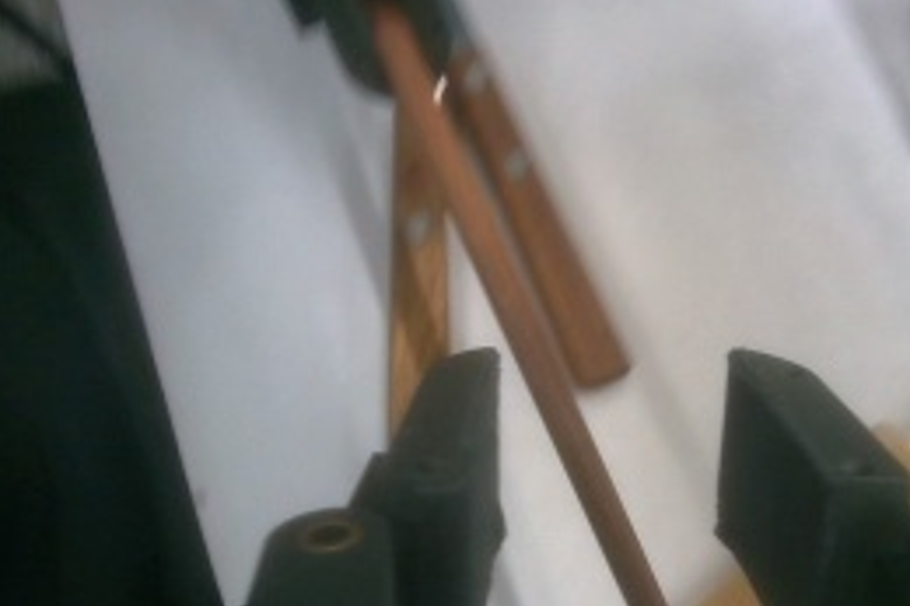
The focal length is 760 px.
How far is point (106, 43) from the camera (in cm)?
21.3
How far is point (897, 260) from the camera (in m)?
0.214
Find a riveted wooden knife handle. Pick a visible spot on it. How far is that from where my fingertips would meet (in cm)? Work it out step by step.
Where the fingertips would meet: at (605, 402), depth ≈ 11.2 cm
Riveted wooden knife handle: at (586, 331), depth ≈ 19.4 cm
Ahead = object depth - fingertip depth = 19.4 - 11.2 = 8.2 cm
Right of the fingertips ≈ 0.2 cm
Down from the fingertips ≈ -1.3 cm
Straight-line distance = √(ahead² + right² + down²) = √(8.2² + 0.2² + (-1.3)²) = 8.3 cm
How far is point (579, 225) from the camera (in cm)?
21.1
